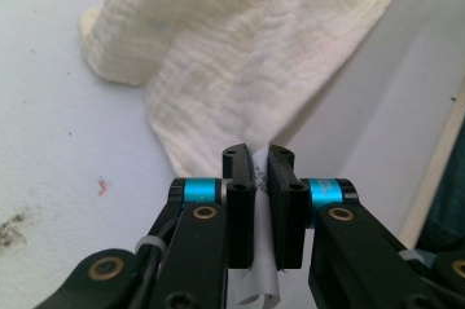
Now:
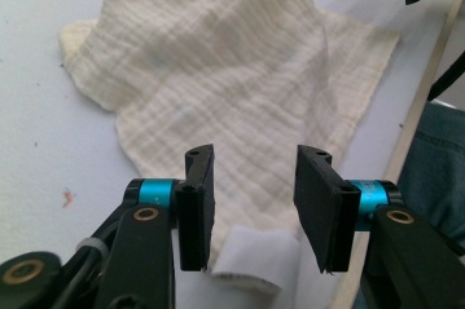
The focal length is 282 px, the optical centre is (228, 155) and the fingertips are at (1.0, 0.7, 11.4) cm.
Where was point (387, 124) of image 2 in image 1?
[437, 98]
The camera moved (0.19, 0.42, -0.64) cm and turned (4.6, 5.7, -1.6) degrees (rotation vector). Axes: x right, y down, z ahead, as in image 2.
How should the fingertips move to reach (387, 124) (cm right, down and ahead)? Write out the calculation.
Match in image 1: (437, 98)
Lens distortion: small
Corrected for the turn = (437, 98) rotated by (-4.6, -5.7, 1.6) degrees = (395, 129)
Shift in x = 395 - 387 = 8 px, too small to triangulate
Estimated depth ~ 20.3 cm
Right of the camera ~ 11.6 cm
Down from the camera ~ -2.2 cm
From the fingertips = (right, down, depth) - fingertips = (11.6, -2.2, 20.3) - (1.0, 0.7, 11.4) = (10.6, -2.9, 8.9) cm
Is that point where the fingertips would close? no
